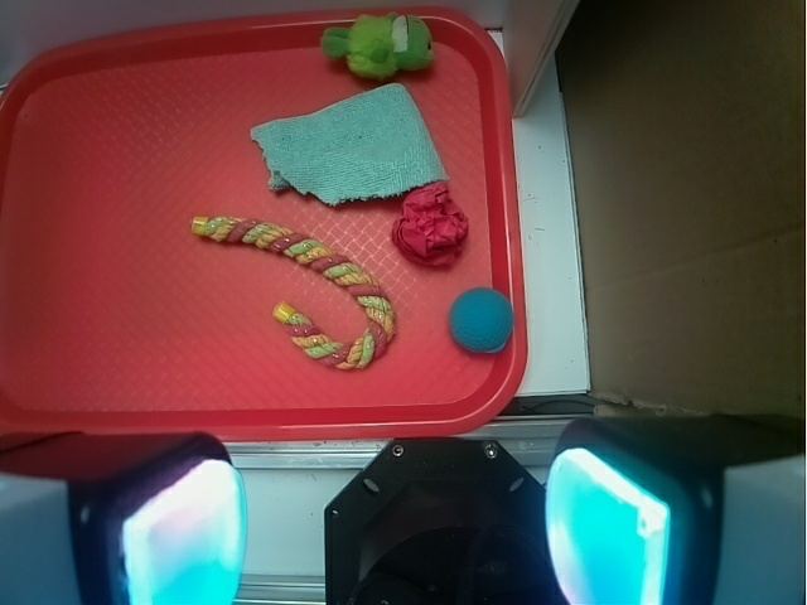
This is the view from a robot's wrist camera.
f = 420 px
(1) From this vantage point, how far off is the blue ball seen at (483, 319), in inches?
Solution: 11 in
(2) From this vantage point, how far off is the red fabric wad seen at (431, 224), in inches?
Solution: 11 in
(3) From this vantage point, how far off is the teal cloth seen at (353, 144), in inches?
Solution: 12 in
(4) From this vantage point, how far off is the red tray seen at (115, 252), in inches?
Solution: 12 in
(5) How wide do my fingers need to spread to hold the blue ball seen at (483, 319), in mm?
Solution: 42 mm
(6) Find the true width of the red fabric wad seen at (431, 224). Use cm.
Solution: 5 cm
